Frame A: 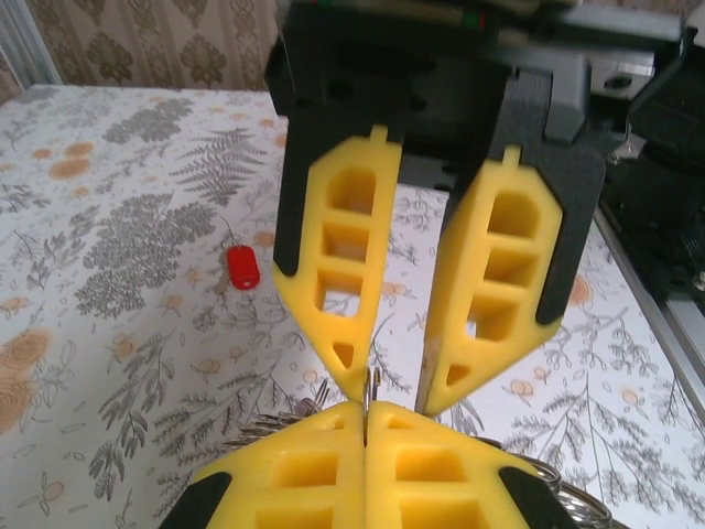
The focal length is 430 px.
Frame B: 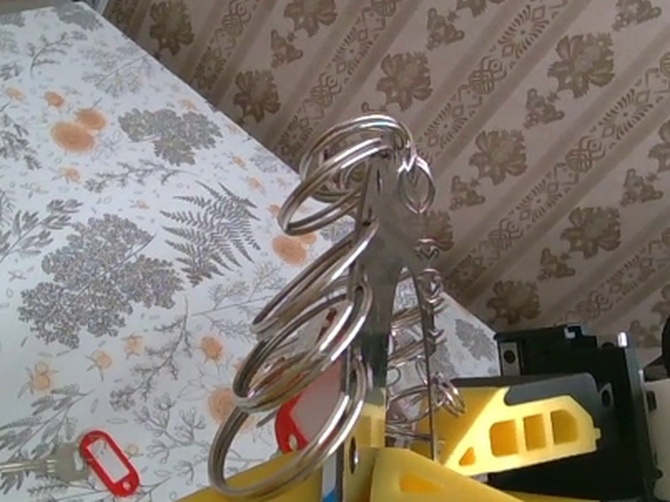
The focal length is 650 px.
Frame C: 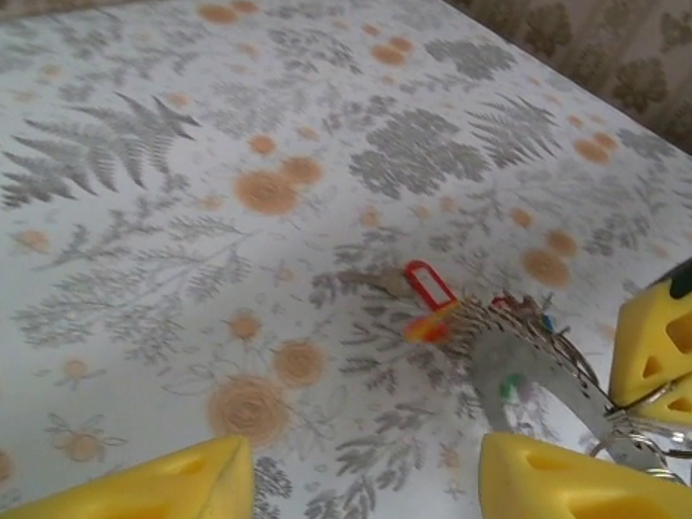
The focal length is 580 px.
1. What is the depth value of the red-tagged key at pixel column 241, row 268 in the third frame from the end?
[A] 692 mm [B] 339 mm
B
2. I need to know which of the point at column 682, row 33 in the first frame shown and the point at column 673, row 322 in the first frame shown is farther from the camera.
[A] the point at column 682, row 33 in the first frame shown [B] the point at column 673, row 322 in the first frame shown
B
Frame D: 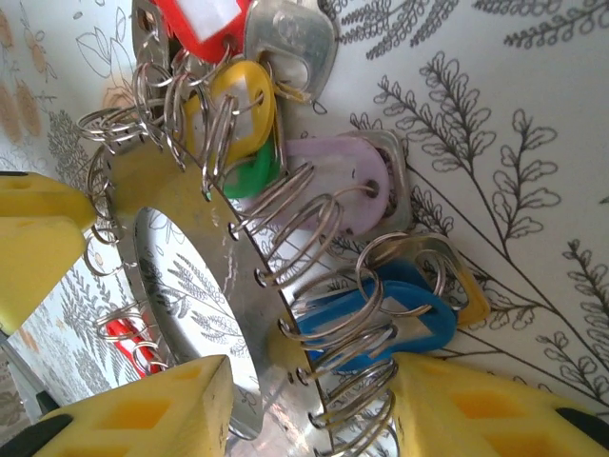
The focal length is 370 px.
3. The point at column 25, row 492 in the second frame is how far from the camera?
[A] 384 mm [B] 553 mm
A
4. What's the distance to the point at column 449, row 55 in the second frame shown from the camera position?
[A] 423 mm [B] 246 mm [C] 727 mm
C
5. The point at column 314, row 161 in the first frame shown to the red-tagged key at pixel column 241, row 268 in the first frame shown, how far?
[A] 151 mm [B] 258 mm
B
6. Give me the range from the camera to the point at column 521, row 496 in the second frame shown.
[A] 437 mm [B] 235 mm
B
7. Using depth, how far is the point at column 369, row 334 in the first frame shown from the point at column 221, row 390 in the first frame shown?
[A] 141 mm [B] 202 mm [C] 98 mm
B
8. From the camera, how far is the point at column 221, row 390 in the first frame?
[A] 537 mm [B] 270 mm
B
